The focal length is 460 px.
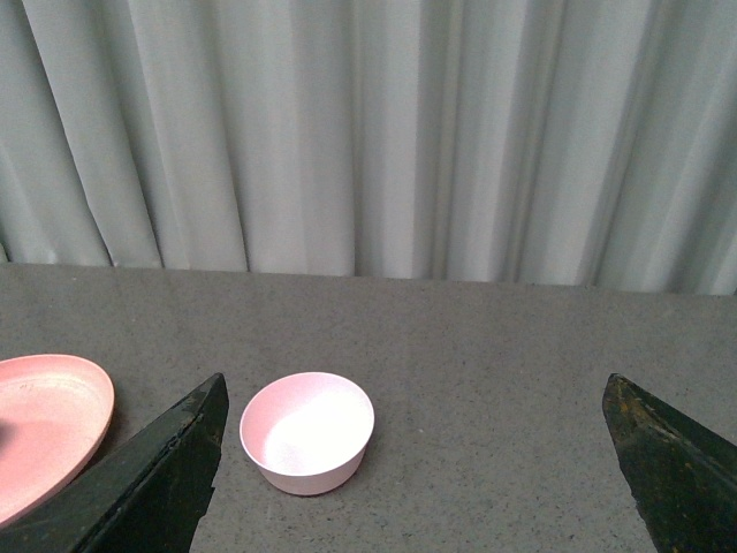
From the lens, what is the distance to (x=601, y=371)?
544 mm

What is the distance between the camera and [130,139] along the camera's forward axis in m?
0.67

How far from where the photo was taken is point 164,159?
64.0 cm

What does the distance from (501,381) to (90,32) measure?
2.188 feet

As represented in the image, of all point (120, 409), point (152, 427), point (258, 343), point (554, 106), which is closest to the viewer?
point (152, 427)

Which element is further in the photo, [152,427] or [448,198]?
[448,198]

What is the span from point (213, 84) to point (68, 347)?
39.2 cm

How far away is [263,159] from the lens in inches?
25.85

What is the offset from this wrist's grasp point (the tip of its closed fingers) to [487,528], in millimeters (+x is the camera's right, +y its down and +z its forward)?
(90, 181, 275)

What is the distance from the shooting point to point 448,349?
58.1 centimetres

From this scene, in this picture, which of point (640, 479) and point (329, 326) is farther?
point (329, 326)

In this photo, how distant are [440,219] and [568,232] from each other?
194mm

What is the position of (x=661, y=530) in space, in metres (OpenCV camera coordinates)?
(0.053, 0.045, 0.082)

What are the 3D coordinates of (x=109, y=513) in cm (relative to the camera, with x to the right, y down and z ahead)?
(-3.5, 3.2, 6.2)

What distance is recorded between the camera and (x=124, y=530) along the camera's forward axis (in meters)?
0.07

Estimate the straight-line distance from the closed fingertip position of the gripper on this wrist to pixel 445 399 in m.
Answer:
0.42

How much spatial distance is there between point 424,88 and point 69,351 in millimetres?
568

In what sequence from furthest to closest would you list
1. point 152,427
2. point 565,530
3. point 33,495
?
point 33,495 > point 565,530 > point 152,427

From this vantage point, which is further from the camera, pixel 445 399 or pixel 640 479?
pixel 445 399

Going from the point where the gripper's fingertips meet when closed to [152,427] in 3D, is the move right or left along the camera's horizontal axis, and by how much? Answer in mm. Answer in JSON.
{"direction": "left", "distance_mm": 46}

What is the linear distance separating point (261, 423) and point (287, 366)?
0.12 m

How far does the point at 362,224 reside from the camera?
28.58 inches

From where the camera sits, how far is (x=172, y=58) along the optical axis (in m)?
0.57

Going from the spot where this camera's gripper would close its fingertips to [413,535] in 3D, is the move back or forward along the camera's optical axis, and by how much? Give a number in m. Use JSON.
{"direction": "forward", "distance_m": 0.271}

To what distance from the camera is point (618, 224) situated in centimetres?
71.2

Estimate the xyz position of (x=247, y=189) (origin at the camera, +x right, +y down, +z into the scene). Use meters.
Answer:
(-0.184, -0.139, 0.689)

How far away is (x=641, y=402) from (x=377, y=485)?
36.5cm
